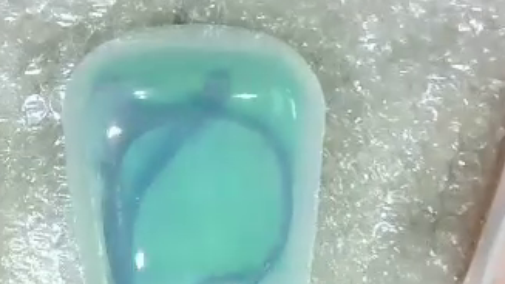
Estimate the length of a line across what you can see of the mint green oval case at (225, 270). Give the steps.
Real size: about 6.5 cm
Endpoints: (82, 270), (311, 270)
Size in pixels = 311 - 82 = 229 px
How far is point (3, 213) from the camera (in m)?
0.16
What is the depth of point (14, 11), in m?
0.13
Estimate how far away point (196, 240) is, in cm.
14.1
